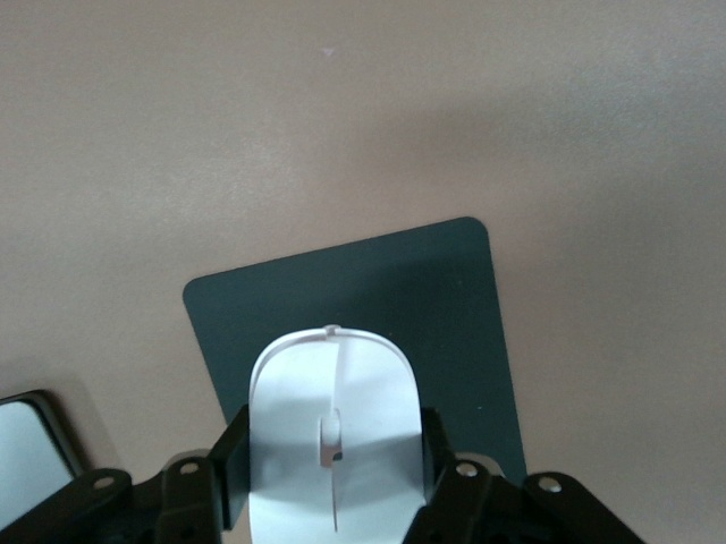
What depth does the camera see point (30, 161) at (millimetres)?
221 mm

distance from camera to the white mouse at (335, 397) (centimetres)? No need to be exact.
13 cm

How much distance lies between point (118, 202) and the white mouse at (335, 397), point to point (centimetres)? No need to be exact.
17 cm

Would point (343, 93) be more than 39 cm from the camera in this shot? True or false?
false

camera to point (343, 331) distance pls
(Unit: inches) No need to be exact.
5 in

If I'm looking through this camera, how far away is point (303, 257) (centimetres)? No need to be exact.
23 cm

